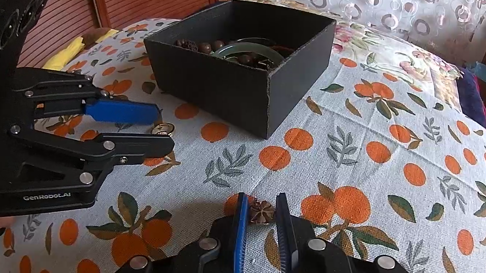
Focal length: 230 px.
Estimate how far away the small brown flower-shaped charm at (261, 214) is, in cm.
13.4
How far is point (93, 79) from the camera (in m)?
0.227
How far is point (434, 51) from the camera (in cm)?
139.2
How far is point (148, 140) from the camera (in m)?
0.130
